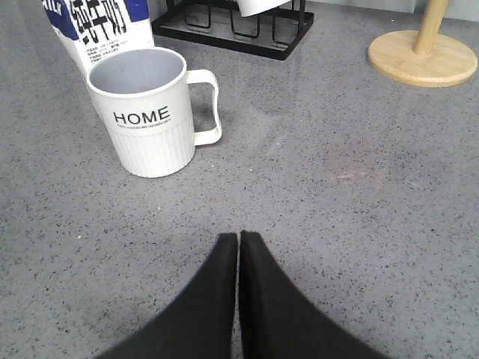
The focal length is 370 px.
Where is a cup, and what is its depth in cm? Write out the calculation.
Location: (120, 82)
Edge pixels: (134, 49), (188, 161)
Apparent span = sqrt((188 - 134)^2 + (161 - 49)^2) = 124 px
True span ≈ 11.5 cm
Distance from the camera = focal length * true span / apparent span = 370 * 11.5 / 124 = 34.3 cm
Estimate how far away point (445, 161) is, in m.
0.361
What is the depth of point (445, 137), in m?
0.386
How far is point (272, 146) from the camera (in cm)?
38.4
